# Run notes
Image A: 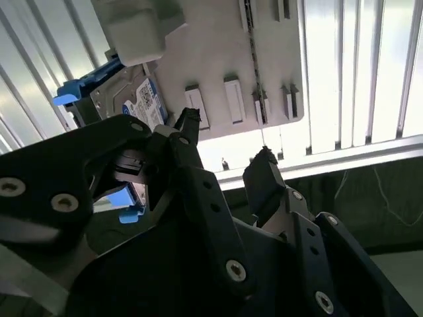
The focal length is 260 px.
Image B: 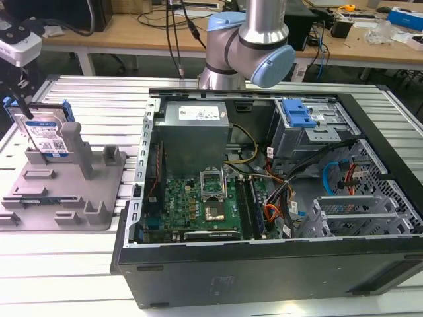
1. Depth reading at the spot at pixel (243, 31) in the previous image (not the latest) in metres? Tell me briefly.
Estimated at 0.281 m.
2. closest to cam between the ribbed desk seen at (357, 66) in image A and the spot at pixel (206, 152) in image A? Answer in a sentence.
The ribbed desk seen at (357, 66) in image A is the nearer one.
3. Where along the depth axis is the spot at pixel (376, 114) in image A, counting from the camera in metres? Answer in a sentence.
Its depth is about 0.335 m.
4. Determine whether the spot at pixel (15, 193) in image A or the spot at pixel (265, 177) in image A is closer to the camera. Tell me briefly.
Looks like the spot at pixel (15, 193) in image A.
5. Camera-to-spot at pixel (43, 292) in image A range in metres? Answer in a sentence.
It's roughly 0.057 m from the lens.
